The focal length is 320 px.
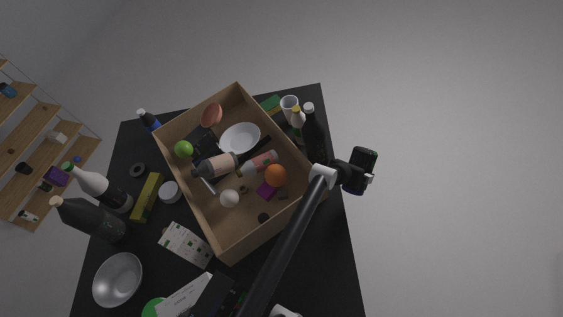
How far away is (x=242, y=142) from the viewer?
117.9 centimetres

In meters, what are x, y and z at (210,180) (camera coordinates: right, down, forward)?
(-0.263, 0.083, 1.176)

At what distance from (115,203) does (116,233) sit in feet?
0.39

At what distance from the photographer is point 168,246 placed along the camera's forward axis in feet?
2.88

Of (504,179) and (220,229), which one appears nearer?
(220,229)

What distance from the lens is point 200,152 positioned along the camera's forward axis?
4.114 feet

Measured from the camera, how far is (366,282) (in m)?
1.75

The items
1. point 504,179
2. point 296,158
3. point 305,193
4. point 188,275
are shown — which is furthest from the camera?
point 504,179

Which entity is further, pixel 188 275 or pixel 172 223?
pixel 188 275

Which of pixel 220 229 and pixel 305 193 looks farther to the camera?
pixel 220 229

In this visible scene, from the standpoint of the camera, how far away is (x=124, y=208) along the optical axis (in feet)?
3.92

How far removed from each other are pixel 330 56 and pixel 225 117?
169.6 cm

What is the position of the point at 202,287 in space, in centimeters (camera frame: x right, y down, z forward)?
(-19.7, 32.1, 78.9)

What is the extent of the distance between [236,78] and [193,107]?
1653 millimetres

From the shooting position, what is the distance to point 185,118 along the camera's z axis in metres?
1.28

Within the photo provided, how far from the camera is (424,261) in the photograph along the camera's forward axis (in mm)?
1750

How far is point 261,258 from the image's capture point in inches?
39.88

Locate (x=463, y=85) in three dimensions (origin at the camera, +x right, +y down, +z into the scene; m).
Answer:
(1.336, -0.538, 2.321)

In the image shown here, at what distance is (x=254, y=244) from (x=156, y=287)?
1.168 feet

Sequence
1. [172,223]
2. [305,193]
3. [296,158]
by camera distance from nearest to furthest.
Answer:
[305,193], [172,223], [296,158]

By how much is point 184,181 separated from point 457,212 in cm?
156.1

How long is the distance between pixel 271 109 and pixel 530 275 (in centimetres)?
157.6

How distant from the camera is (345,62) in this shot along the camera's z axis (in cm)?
268.1
